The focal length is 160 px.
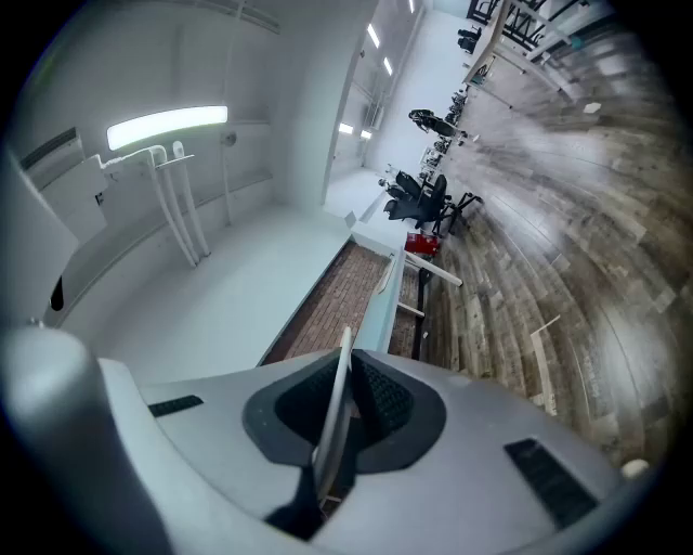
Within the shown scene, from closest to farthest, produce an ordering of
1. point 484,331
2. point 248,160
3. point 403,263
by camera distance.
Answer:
1. point 484,331
2. point 403,263
3. point 248,160

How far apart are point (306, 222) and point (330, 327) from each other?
188.3cm

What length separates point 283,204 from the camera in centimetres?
300.8

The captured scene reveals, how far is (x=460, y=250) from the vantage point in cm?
186.2

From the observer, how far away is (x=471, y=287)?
1379mm

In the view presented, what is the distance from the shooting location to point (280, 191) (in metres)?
2.83

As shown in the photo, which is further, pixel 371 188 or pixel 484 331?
pixel 371 188

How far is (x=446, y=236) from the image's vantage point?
2452mm

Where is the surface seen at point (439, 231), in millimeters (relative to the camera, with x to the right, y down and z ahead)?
(1646, -773, 2721)

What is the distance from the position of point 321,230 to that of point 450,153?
488.3 cm

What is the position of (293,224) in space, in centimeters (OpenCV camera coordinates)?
(-92.6, -82.3, 262.1)

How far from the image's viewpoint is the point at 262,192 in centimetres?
263.9

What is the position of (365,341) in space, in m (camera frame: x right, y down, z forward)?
(0.126, 0.518, 1.185)

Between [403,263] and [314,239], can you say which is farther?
[314,239]

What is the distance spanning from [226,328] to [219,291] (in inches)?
18.60

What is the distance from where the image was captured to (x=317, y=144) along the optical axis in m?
2.11

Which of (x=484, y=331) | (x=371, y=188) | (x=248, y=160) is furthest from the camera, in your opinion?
(x=371, y=188)

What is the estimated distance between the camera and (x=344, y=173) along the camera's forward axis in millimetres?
5410

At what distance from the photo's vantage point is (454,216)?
6.876 ft

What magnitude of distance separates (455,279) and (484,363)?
3.050 ft

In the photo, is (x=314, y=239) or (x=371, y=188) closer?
(x=314, y=239)

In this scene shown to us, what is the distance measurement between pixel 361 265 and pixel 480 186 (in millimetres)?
2145

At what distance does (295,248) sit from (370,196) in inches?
122.54
